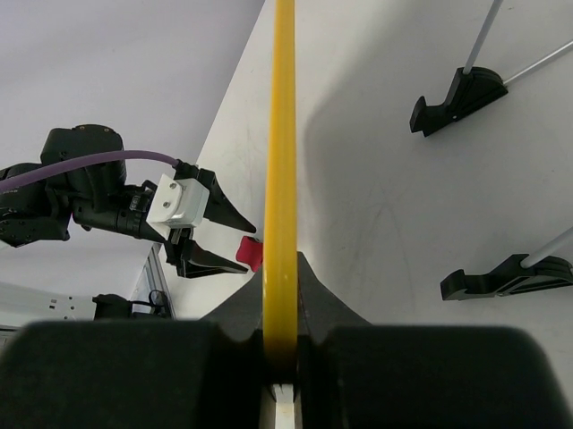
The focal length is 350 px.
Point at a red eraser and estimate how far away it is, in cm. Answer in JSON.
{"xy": [249, 254], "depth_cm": 47.1}
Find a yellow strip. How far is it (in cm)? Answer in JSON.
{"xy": [279, 265], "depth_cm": 7.2}
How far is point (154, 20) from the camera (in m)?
0.74
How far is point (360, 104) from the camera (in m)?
0.40
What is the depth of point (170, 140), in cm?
84.8
